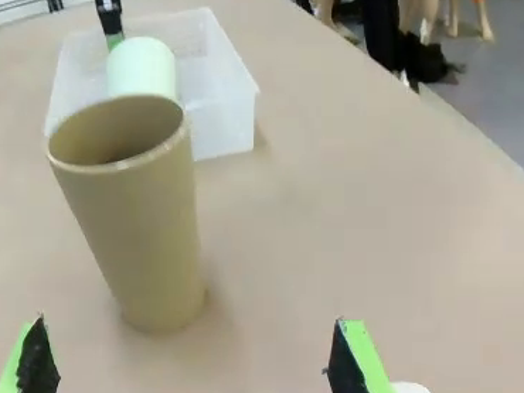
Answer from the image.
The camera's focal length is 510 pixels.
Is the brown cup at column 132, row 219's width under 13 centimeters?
Yes
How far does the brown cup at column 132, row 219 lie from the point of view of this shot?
It's about 11.2 inches away.
